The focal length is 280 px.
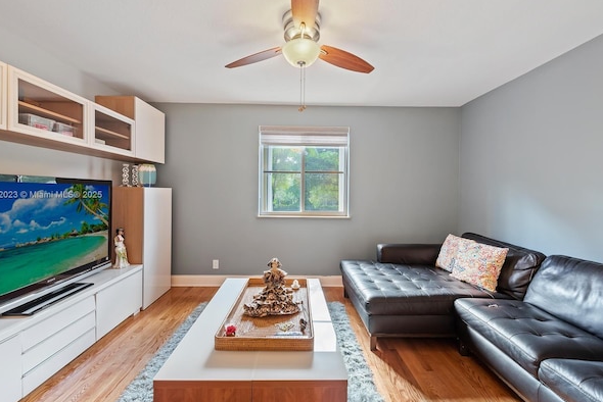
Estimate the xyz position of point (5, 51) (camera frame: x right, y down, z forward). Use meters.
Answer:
(-2.05, -1.04, 1.92)

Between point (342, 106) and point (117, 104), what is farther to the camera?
point (342, 106)

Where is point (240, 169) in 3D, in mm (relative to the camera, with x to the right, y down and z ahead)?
(-781, -402, 3615)

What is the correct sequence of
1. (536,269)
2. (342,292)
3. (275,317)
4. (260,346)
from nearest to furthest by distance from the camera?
(260,346) → (275,317) → (536,269) → (342,292)

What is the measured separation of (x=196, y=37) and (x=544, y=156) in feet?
9.72

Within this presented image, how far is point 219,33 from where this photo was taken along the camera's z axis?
193 centimetres

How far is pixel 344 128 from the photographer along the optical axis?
3.61 m

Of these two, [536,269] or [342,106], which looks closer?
[536,269]

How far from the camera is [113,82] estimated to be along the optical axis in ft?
9.31

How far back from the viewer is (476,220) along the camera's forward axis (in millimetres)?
3367

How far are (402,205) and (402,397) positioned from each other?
2344mm

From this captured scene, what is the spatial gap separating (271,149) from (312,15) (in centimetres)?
229

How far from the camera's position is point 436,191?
3.70 meters

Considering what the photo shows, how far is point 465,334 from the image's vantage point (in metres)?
2.10

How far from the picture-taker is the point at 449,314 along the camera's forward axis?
88.8 inches

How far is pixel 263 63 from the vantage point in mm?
2418

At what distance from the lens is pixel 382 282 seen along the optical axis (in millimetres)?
2575

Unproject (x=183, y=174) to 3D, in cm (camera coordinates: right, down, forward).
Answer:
(-150, -33, 357)

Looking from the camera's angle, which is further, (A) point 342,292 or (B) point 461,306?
(A) point 342,292

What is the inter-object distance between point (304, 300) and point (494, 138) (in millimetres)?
2645

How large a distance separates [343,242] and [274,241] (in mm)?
897

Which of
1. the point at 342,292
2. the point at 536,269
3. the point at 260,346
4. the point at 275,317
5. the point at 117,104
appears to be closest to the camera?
the point at 260,346

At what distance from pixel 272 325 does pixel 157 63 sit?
7.62 feet
